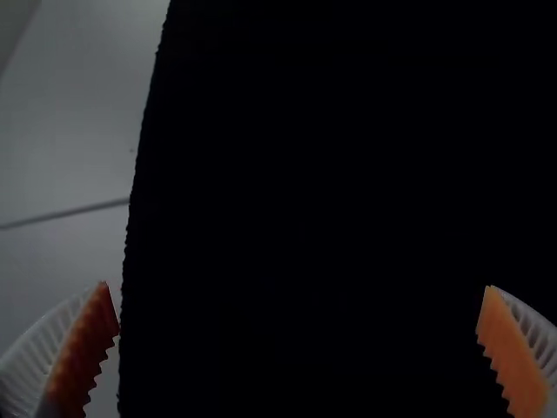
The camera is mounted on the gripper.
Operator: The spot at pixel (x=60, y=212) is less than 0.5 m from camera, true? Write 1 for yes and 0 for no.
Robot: 1
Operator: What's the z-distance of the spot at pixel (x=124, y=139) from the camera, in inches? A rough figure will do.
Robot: It's about 13 in away.
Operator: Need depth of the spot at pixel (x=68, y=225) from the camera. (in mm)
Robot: The camera is 309 mm from the spot at pixel (x=68, y=225).
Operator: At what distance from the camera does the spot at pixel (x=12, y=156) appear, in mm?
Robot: Estimated at 368 mm.
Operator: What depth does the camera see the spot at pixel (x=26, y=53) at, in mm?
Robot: I'd say 455 mm.
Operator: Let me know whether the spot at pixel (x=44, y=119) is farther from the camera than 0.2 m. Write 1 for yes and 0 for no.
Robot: 1
